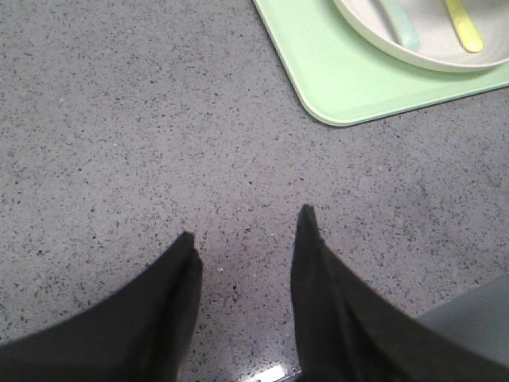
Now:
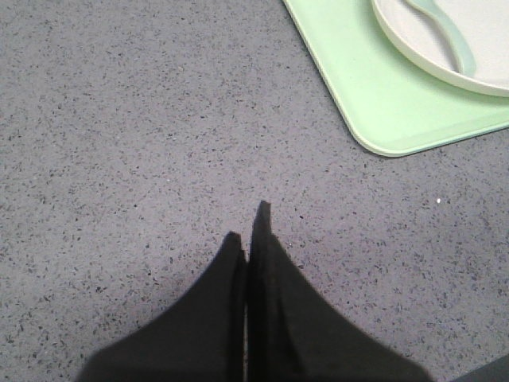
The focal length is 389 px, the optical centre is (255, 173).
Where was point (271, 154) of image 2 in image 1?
[222, 121]
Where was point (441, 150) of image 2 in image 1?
[385, 121]
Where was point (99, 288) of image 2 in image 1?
[40, 251]
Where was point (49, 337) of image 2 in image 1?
out of view
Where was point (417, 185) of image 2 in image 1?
[361, 154]
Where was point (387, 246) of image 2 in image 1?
[331, 210]
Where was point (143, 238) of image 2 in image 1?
[88, 202]
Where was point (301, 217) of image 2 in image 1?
[250, 183]
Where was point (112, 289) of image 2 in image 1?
[55, 252]
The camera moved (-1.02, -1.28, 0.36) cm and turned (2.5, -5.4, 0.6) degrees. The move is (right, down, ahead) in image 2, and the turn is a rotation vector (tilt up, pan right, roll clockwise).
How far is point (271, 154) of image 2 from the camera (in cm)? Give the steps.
Match in image 1: (222, 121)
Lens distortion: small
With the camera's turn undone = (222, 121) rotated by (-2.5, 5.4, -0.6) degrees = (258, 139)
Shift in y = 139 - 154 = -15 px
Pixels from centre = 139 - 173 = -34 px
Depth = (focal length * move down - pixels from centre * move ahead) / shift = (389 * (-1.28) - (-34) * 0.36) / (-15) = (-497.92 - (-12.24)) / (-15) = -485.68 / (-15) = 32.4 cm
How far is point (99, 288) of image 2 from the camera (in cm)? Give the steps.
Match in image 1: (40, 251)
Lens distortion: small
With the camera's turn undone = (40, 251) rotated by (-2.5, 5.4, -0.6) degrees = (85, 267)
Shift in y = 267 - 288 = -21 px
Pixels from centre = 267 - 173 = 94 px
Depth = (focal length * move down - pixels from centre * move ahead) / shift = (389 * (-1.28) - 94 * 0.36) / (-21) = (-497.92 - 33.84) / (-21) = -531.76 / (-21) = 25.3 cm
